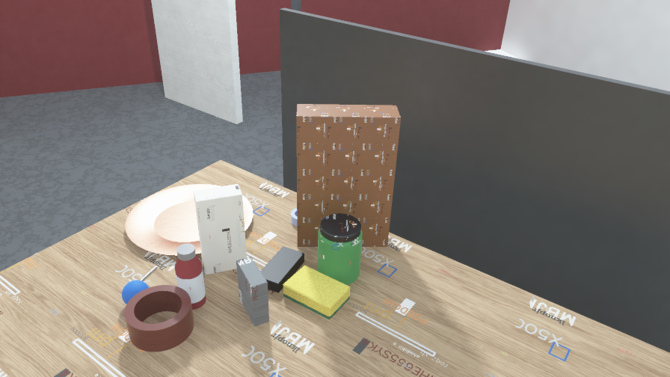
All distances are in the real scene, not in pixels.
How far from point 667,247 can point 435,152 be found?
0.53 meters

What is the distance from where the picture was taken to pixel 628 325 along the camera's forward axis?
3.936ft

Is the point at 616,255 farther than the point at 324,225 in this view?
Yes

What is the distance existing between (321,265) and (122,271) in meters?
0.38

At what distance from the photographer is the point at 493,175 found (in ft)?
4.08

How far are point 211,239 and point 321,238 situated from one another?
0.20m

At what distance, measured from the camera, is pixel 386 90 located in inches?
52.04

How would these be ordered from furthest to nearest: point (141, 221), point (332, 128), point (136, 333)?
1. point (141, 221)
2. point (332, 128)
3. point (136, 333)

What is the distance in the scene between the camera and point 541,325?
0.94 metres

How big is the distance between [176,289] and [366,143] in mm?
423

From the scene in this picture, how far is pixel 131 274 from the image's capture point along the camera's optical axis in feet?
3.33

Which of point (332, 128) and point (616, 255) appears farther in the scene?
point (616, 255)

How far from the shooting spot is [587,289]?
4.013 feet

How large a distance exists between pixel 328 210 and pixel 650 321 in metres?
0.75

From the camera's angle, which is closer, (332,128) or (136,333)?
(136,333)

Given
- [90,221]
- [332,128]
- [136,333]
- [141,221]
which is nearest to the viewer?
[136,333]

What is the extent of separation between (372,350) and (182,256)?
35.0 cm

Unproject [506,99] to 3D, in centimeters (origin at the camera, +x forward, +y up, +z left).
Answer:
(115.0, 19.1, -37.0)

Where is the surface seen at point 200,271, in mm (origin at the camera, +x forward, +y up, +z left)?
(916, -142, 230)

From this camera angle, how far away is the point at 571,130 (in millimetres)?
1095

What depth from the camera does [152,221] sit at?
3.788 feet

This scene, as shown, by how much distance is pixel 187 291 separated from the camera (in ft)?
3.01

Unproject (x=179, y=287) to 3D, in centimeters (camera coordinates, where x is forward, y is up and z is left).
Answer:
(91.8, -17.0, 26.8)
